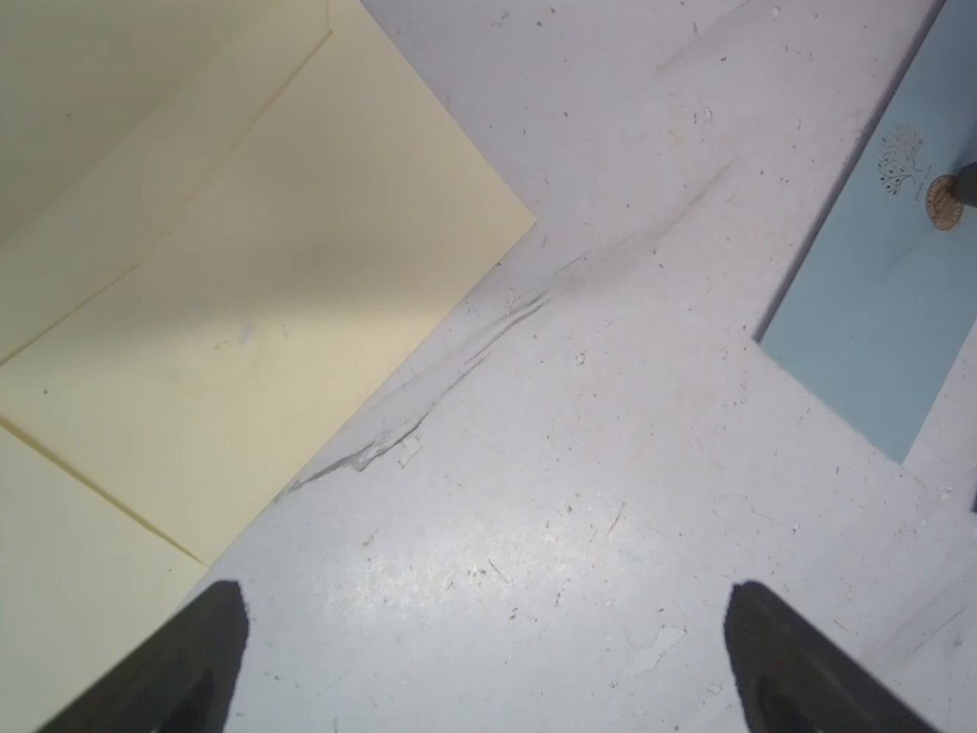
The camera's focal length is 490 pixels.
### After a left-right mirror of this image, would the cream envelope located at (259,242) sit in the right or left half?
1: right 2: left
1

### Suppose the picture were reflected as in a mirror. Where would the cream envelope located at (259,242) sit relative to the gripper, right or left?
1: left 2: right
2

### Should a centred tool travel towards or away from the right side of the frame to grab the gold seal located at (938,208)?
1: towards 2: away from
1

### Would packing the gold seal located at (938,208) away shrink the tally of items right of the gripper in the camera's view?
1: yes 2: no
1

